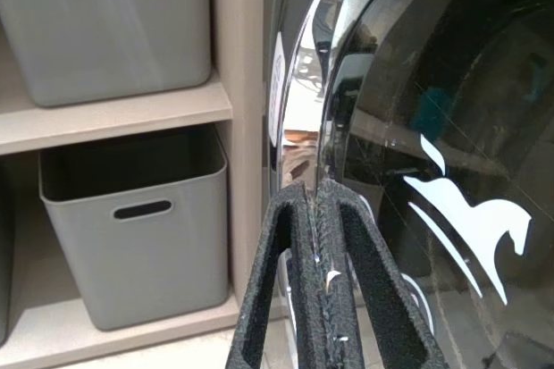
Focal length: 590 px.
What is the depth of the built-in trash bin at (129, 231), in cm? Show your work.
Physical size ≈ 23.4 cm
Endpoints: (60, 242), (225, 216)
Size in the image = √((225 - 60)² + (242 - 216)²) = 167 px
Depth = focal length × physical size / size in the image = 590 × 23.4 / 167 = 82.7 cm
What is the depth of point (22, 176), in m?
1.160
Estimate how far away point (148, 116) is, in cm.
72.3
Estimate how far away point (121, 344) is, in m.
0.976
